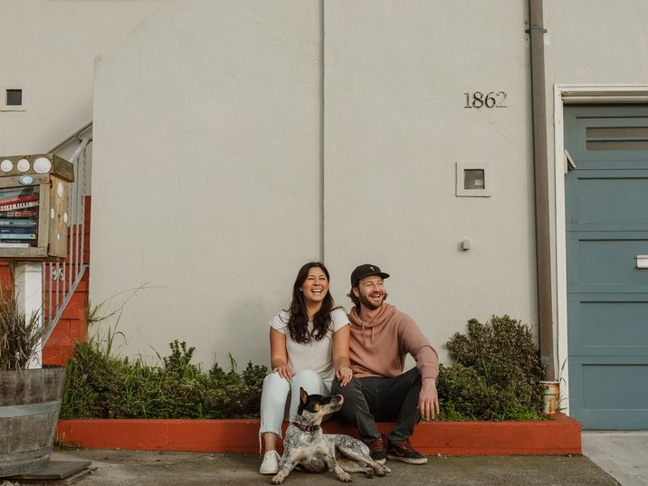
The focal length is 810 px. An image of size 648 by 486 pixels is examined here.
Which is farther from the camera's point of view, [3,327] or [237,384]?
[237,384]

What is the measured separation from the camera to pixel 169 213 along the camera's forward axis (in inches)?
250

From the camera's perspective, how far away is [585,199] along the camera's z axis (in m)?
6.34

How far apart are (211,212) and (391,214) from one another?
140 centimetres

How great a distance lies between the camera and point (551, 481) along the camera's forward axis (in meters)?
4.72

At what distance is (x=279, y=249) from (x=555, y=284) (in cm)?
211

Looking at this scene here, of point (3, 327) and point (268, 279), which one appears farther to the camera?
point (268, 279)

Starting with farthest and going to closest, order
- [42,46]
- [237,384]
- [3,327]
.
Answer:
[42,46], [237,384], [3,327]

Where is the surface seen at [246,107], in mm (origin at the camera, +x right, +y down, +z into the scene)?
(-605, -1062, 6358)

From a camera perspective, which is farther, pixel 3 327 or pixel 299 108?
pixel 299 108

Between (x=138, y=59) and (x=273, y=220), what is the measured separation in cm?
169

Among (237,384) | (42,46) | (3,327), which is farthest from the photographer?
(42,46)

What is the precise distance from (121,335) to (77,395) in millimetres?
655

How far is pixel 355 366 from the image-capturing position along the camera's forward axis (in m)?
5.45

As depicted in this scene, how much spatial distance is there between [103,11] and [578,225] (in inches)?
209

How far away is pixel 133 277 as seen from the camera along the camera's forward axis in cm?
633

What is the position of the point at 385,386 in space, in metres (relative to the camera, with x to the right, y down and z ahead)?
(0.40, 0.93, 5.27)

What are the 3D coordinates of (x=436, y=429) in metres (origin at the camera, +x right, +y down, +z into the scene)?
(0.75, 1.23, 5.38)

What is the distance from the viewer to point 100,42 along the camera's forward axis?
27.4 feet

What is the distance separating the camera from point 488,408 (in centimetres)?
552

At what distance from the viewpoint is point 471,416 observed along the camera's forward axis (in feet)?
18.2

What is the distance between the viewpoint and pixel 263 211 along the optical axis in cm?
629

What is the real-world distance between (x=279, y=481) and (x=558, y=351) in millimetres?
2543
